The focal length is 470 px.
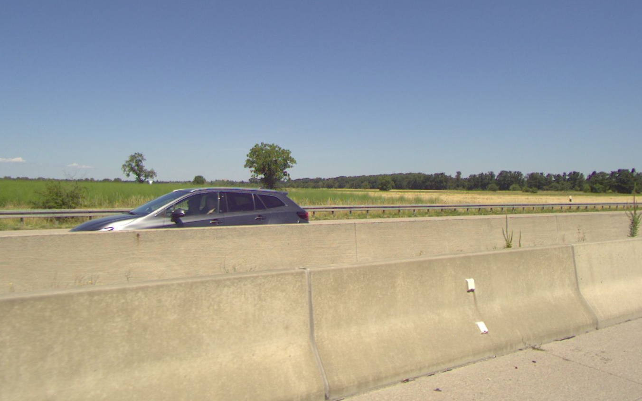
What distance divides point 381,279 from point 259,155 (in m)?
65.2

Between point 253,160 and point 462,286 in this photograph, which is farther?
point 253,160

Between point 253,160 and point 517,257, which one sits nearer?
point 517,257

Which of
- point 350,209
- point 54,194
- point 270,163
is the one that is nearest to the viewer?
point 350,209

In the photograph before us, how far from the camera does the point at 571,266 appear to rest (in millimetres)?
5490

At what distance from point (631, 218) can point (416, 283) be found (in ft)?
31.7

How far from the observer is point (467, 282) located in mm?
4402

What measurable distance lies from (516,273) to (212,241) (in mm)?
3202

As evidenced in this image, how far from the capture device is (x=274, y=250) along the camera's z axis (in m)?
5.85

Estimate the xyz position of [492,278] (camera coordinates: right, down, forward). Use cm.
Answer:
(161, 71, 469)

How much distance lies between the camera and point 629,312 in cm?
572

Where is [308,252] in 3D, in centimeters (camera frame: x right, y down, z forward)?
(-18, 64, 608)

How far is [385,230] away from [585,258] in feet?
7.92

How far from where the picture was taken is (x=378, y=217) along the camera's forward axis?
6.91 m

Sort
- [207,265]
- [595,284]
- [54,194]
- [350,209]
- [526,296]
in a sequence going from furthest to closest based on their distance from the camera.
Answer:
[54,194], [350,209], [595,284], [207,265], [526,296]

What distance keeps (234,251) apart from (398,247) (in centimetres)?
268

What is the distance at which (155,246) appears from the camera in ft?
16.2

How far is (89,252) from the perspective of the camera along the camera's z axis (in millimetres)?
4500

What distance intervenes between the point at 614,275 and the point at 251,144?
6775cm

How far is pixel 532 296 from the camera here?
16.3 feet

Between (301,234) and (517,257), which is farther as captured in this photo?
(301,234)

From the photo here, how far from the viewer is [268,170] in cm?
7036

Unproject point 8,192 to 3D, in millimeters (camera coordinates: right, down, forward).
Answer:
(-18382, -406, 25850)
